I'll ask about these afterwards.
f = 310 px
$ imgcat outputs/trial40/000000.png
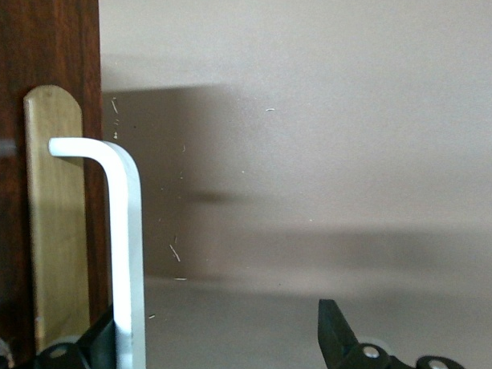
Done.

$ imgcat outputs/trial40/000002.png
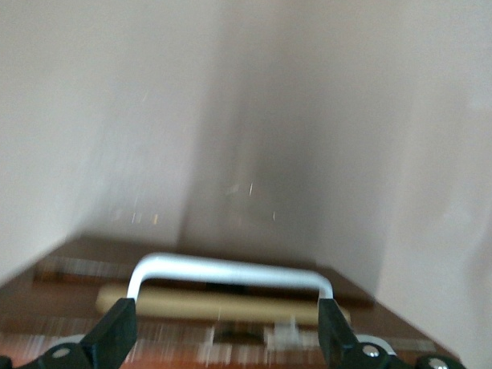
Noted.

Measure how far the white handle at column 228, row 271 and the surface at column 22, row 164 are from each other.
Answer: 27.1 centimetres
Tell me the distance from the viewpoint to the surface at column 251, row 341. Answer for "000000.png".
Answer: 27.2 centimetres
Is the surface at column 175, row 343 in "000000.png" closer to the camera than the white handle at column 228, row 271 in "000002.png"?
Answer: no
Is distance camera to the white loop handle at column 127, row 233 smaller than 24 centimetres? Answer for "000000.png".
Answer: yes
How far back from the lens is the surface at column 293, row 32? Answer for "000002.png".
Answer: 40.2 centimetres
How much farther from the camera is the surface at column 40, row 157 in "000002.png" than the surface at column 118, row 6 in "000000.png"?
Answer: 7.5 centimetres
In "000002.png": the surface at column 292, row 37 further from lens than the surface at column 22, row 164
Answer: yes
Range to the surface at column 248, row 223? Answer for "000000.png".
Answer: 26.5 centimetres
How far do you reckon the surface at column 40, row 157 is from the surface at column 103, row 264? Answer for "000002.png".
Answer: 16.4 centimetres
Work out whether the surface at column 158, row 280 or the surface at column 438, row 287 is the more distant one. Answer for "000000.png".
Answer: the surface at column 158, row 280
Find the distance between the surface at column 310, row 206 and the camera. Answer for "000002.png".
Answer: 42.3 centimetres
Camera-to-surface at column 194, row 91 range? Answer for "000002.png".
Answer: 37.9 centimetres
